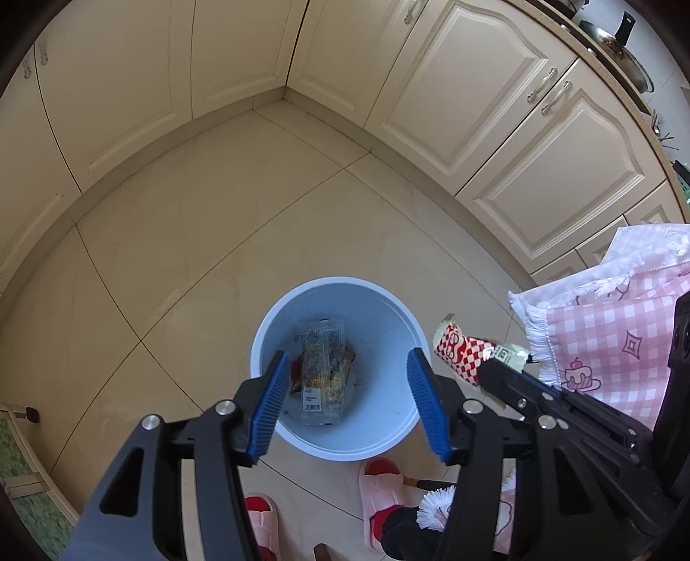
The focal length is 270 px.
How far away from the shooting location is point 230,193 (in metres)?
0.67

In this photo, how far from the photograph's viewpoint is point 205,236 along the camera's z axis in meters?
0.60

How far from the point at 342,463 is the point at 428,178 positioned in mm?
908

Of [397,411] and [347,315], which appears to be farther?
[347,315]

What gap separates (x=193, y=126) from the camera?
0.67 metres

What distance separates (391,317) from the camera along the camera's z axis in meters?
0.40

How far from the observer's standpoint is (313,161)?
816mm

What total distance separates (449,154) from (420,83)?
0.25 metres

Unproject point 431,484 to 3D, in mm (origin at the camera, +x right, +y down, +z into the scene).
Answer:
(182, 422, 439)

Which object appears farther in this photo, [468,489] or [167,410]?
[167,410]

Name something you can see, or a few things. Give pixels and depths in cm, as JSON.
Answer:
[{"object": "red-and-white checked wrapper", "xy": [464, 356], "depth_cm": 15.0}, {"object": "light blue bin", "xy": [337, 367], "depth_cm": 49.6}, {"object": "white fringe", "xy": [542, 336], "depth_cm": 22.9}]

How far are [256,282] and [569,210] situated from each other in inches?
36.27

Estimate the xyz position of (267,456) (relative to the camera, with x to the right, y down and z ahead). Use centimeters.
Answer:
(-16.7, 35.1, 45.8)

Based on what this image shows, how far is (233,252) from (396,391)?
1.598ft

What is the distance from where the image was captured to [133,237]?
53.1cm

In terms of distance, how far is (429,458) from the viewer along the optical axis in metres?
0.55

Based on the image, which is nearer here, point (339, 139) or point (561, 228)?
point (561, 228)

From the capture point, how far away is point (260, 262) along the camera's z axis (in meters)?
0.62
